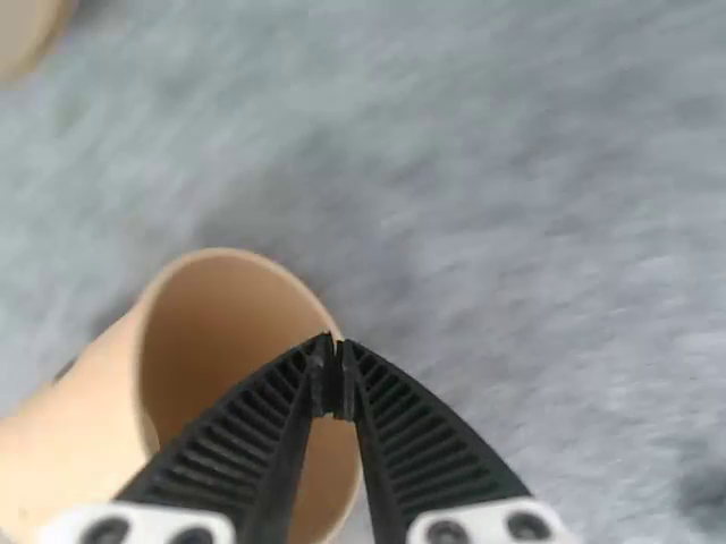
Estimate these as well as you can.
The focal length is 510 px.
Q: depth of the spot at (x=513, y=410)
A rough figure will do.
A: 18 cm
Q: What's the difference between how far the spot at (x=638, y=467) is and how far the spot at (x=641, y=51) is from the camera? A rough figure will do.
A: 5 cm
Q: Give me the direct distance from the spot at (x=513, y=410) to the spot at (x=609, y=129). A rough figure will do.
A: 10 cm
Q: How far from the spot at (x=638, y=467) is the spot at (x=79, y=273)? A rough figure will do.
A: 21 cm
